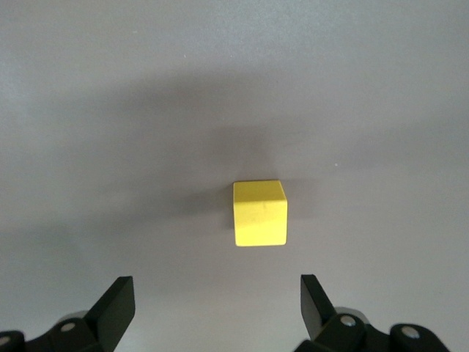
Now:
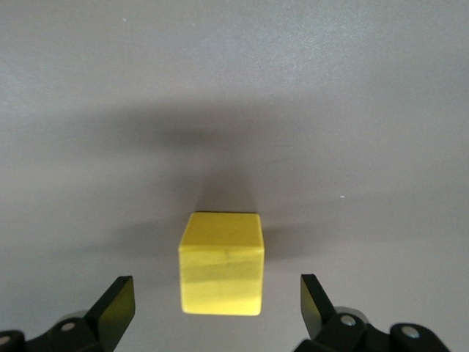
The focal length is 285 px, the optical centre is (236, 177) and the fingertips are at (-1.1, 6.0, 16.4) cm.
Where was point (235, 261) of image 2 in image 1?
[269, 210]
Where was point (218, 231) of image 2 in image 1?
[255, 193]
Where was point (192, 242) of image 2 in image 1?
[240, 200]
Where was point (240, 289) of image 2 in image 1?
[273, 227]
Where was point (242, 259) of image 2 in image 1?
[273, 209]
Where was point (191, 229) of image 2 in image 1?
[237, 192]
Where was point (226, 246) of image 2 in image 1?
[262, 201]
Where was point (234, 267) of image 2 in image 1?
[268, 214]
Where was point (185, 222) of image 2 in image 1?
[230, 188]
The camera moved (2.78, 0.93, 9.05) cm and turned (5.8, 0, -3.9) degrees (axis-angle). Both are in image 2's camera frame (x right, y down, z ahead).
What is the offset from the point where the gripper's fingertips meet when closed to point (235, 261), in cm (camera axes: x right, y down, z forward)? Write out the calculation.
In image 1: (269, 210)
Lens distortion: small
With the camera's turn undone = (269, 210) rotated by (-5.8, 0, 3.9) degrees = (266, 242)
Shift in x = 266 − 235 = 31 px
Pixels from centre = 266 − 236 = 30 px
Depth = (focal length × move right − pixels from centre × move ahead) ÷ shift = (285 × 2.78 − 30 × 9.05) ÷ 31 = (792.3 − 271.5) ÷ 31 = 520.8 ÷ 31 = 16.8 cm
Right of the camera = (x − centre x) × depth ÷ focal length = (235 − 236) × 16.8 ÷ 285 = -0.1 cm
Down from the camera = (y − centre y) × depth ÷ focal length = (261 − 177) × 16.8 ÷ 285 = 5.0 cm
From the fingertips = (right, down, depth) − fingertips = (-0.1, 5.0, 16.8) − (-1.1, 6.0, 16.4) = (1.0, -1.0, 0.4) cm
Between the fingers? maybe
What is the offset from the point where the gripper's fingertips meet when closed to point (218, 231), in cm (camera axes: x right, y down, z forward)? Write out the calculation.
In image 1: (255, 193)
Lens distortion: small
With the camera's turn undone = (255, 193) rotated by (-5.8, 0, 3.9) degrees = (253, 223)
Shift in x = 253 − 218 = 35 px
Pixels from centre = 253 − 236 = 17 px
Depth = (focal length × move right − pixels from centre × move ahead) ÷ shift = (285 × 2.78 − 17 × 9.05) ÷ 35 = (792.3 − 153.85) ÷ 35 = 638.45 ÷ 35 = 18.2 cm
Right of the camera = (x − centre x) × depth ÷ focal length = (218 − 236) × 18.2 ÷ 285 = -1.1 cm
Down from the camera = (y − centre y) × depth ÷ focal length = (231 − 177) × 18.2 ÷ 285 = 3.4 cm
From the fingertips = (right, down, depth) − fingertips = (-1.1, 3.4, 18.2) − (-1.1, 6.0, 16.4) = (0.0, -2.6, 1.8) cm
Between the fingers? no
